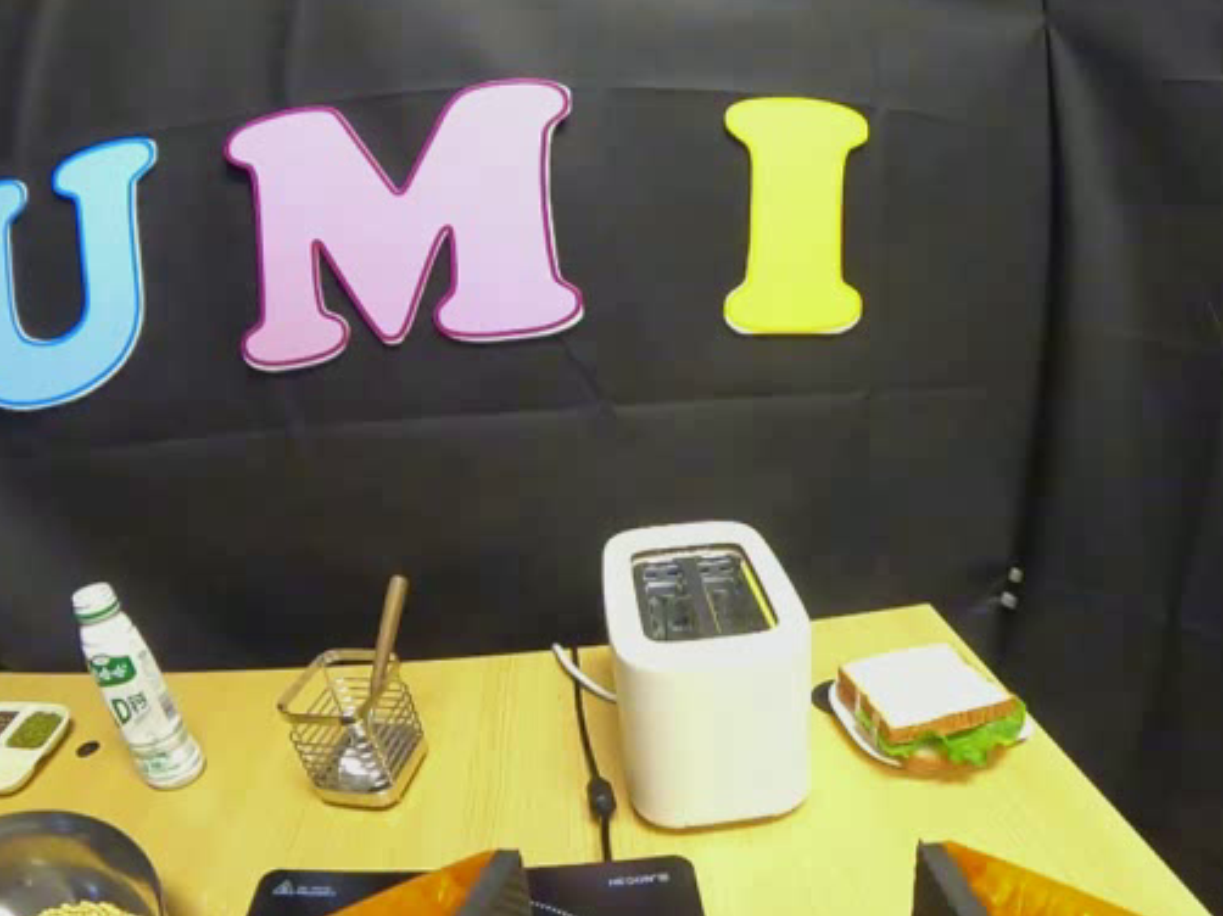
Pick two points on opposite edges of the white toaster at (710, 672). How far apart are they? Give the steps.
Physical size ≈ 12.1 cm
Edge pixels: (614, 682), (810, 663)
Apparent size = sqrt((810 - 614)^2 + (682 - 663)^2) = 197 px
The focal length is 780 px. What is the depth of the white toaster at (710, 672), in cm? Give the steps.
Distance from the camera = focal length * physical size / apparent size = 780 * 12.1 / 197 = 47.9 cm
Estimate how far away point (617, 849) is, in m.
0.491
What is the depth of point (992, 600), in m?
1.086
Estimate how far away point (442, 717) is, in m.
0.659
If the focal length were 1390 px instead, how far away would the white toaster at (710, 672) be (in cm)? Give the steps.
Distance from the camera = focal length * physical size / apparent size = 1390 * 12.1 / 197 = 85.4 cm
